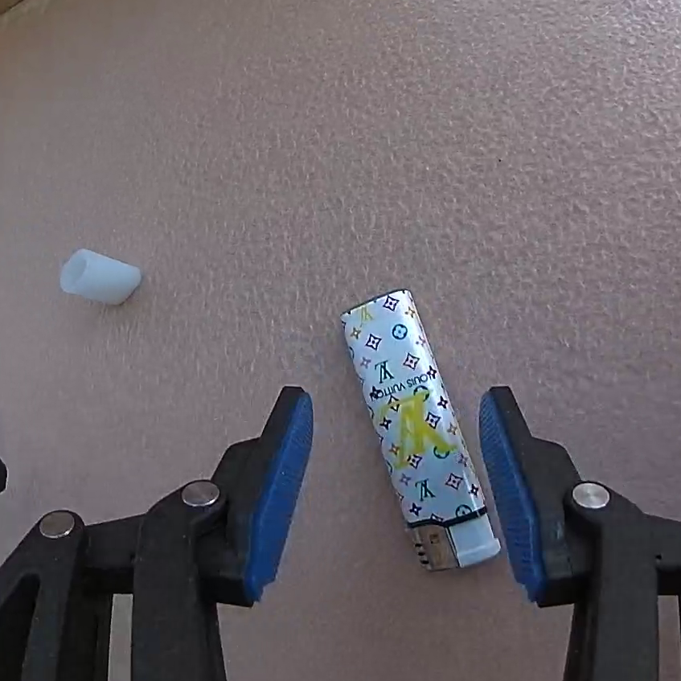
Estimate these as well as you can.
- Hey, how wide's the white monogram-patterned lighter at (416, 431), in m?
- approximately 0.023 m
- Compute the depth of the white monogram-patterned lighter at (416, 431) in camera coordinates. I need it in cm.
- approximately 13.3 cm
